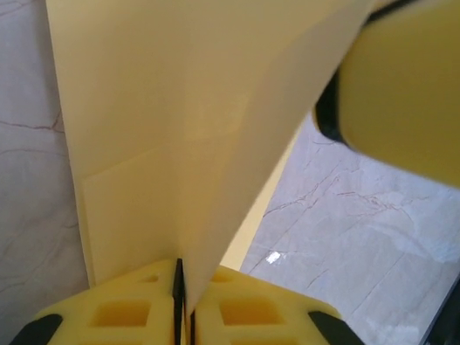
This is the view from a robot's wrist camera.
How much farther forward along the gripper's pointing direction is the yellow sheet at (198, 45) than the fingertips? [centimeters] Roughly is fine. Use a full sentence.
In the pointing direction, the distance still to close between the jaws and the yellow sheet at (198, 45) is 3 centimeters.
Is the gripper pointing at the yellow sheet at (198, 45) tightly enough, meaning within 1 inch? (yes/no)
no
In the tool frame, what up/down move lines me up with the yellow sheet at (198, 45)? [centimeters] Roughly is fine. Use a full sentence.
The up/down move of the end effector in its own frame that lines it up with the yellow sheet at (198, 45) is 6 centimeters up.
